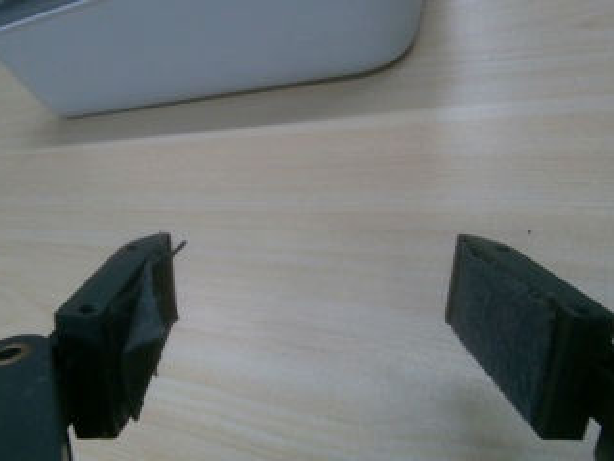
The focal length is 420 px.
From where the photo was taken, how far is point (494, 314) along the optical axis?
85 millimetres

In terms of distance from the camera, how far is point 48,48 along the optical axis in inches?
10.33

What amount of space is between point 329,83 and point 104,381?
0.219 metres

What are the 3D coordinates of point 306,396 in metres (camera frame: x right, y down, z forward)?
(-0.001, 0.058, 0.146)

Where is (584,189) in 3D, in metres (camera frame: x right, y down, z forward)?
(0.103, -0.015, 0.164)

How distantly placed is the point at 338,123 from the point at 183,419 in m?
0.160

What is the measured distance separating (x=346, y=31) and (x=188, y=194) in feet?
0.395

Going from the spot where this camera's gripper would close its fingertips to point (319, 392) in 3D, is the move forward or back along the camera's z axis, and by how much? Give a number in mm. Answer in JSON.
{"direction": "forward", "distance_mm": 32}

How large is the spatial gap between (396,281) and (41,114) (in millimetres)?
367

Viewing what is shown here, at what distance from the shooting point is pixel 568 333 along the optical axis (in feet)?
0.219

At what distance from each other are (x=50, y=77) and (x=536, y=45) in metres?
0.309

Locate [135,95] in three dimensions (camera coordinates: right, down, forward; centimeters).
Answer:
(-12.3, -9.7, 28.8)

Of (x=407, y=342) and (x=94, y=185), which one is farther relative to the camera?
(x=94, y=185)

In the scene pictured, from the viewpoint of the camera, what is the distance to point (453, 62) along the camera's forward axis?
22.7cm

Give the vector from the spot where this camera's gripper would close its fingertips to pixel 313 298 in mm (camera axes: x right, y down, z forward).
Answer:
(3, 19, 55)

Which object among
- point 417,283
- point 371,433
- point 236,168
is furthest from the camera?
point 236,168

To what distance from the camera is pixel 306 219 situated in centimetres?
19.3

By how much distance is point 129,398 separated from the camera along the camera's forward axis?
0.072 metres

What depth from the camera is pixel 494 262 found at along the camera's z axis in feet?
0.279

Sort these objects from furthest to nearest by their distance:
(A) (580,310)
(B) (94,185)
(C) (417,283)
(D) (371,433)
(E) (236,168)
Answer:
(B) (94,185)
(E) (236,168)
(C) (417,283)
(D) (371,433)
(A) (580,310)

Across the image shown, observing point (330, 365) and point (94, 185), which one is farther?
point (94, 185)

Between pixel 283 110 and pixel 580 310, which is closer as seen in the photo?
pixel 580 310

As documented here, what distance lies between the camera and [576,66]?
19.9 centimetres

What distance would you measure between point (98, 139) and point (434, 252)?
0.848ft

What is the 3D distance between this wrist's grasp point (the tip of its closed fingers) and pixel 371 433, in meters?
0.062

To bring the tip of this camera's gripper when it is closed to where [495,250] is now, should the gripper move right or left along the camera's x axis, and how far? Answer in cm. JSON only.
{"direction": "right", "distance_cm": 3.9}

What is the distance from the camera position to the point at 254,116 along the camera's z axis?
25.3cm
